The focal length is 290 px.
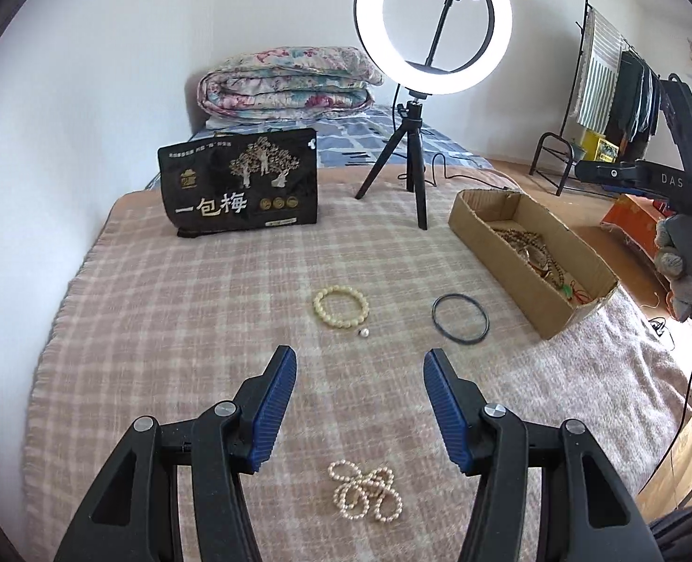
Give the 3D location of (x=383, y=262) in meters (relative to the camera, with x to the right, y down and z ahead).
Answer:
(0.049, -0.025, 0.379)

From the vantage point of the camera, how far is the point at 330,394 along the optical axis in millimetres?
244

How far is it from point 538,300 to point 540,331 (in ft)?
0.139

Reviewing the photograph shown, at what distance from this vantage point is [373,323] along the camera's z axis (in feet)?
0.998

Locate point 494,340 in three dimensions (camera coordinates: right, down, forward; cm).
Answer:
(16.5, 6.7, 28.9)

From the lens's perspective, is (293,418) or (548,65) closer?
(293,418)

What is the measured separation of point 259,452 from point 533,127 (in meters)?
2.520

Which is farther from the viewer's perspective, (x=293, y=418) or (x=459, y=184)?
(x=459, y=184)

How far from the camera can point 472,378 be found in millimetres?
257

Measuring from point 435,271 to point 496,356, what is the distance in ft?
0.467

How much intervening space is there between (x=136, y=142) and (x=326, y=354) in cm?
71.1

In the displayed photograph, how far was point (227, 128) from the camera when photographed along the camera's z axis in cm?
96.0

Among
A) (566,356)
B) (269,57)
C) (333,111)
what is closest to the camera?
(566,356)

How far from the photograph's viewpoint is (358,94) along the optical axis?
1.028 meters

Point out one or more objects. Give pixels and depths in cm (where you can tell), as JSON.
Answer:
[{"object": "knotted pearl strand", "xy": [365, 490]}, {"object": "woven plaid blanket", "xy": [178, 322], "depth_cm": 28.6}]

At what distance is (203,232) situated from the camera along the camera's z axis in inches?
16.09

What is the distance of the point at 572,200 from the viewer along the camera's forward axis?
1515 millimetres

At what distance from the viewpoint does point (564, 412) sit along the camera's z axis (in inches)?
8.52
